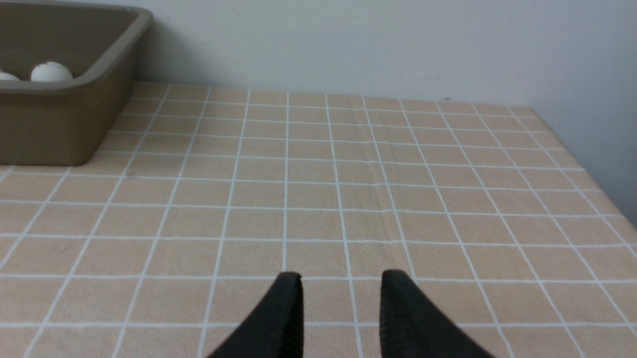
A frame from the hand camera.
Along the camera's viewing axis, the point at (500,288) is thirty-three centimetres out.
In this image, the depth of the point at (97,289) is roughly thirty centimetres.
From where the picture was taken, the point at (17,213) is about thirty-five centimetres away.
